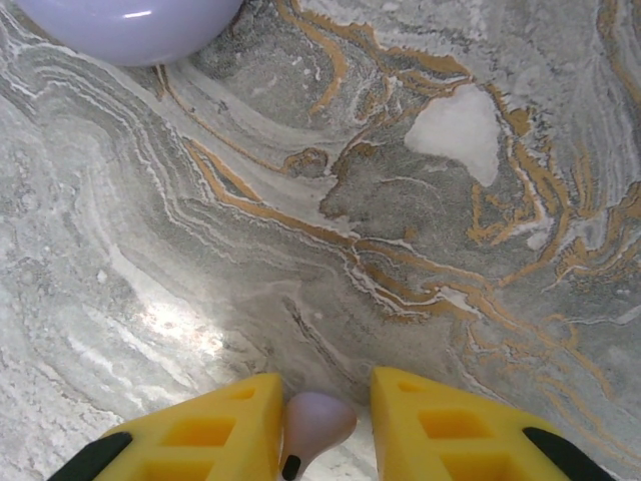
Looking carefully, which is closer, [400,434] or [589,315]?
[400,434]

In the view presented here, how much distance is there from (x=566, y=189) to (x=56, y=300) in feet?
0.400

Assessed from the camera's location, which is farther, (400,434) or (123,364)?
(123,364)

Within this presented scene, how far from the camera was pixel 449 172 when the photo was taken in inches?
3.36

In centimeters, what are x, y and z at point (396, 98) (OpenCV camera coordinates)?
(1.6, -3.0, 8.3)

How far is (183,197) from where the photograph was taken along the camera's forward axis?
3.53 inches

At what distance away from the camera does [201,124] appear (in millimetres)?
87

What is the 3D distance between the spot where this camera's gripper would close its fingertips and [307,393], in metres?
0.004

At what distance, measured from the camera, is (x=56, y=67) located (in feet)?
0.284

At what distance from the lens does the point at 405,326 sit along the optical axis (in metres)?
0.091

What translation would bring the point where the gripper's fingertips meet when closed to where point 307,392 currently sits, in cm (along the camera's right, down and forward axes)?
(-0.4, 0.1, 0.1)

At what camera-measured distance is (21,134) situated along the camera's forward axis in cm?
9.0

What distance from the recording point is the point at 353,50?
0.270ft

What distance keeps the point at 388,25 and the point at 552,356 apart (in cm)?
8.3

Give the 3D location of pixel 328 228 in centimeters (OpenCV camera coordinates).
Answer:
(0.1, -0.3, 8.9)

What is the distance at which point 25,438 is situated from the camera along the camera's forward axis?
0.337ft

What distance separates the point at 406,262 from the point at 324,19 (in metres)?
0.055

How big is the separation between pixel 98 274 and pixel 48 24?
0.174 feet

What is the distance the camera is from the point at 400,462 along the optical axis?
0.063 m

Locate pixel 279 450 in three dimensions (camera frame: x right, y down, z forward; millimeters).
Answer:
(-10, 48, 89)

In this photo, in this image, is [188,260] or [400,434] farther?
[188,260]

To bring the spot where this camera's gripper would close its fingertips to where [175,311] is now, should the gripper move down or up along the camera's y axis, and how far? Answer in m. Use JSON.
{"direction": "up", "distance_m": 0.018}

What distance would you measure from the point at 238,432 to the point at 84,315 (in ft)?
0.186

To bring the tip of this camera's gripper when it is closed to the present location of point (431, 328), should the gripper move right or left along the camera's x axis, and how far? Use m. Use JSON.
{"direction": "right", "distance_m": 0.024}

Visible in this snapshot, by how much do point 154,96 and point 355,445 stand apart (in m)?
0.095
